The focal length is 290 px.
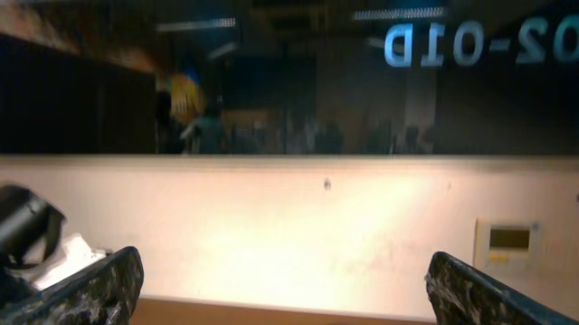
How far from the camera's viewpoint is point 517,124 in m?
0.628

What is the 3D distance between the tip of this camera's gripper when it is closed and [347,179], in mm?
619

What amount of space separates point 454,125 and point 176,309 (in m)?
0.817

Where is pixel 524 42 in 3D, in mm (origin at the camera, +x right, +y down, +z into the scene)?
(497, -249, 610)

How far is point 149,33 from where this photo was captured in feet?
2.396

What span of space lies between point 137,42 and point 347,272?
2.562 ft

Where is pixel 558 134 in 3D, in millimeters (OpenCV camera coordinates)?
(578, -56, 618)

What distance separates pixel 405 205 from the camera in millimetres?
683

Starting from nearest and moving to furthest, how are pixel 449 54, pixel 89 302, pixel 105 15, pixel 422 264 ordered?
1. pixel 89 302
2. pixel 449 54
3. pixel 422 264
4. pixel 105 15

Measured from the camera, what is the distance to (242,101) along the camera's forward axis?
28.14 inches

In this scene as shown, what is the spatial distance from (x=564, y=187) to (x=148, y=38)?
101.9 centimetres

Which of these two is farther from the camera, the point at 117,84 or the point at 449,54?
the point at 117,84

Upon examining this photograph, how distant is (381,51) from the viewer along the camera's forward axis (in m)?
0.655

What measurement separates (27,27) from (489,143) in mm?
1189

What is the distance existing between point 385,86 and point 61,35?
2.752ft

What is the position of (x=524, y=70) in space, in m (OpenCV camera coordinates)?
(0.502, -0.192, 0.615)

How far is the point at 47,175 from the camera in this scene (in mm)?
823

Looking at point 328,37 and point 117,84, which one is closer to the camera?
point 328,37

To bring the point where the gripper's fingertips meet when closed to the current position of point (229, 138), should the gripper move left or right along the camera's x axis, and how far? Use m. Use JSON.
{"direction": "left", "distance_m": 0.143}

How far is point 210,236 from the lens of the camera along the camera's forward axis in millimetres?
769

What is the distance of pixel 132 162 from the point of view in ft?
2.553

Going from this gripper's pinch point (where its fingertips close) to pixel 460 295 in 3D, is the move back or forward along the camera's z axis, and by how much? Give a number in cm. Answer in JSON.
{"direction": "back", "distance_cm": 1.7}

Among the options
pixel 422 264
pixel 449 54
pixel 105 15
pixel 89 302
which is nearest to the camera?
pixel 89 302

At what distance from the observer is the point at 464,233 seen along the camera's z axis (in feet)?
2.195

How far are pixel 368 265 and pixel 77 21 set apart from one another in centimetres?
97.0

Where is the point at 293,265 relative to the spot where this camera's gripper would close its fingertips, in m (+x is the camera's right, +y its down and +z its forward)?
(0.017, 0.231, 0.649)

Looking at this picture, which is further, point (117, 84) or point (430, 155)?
point (117, 84)
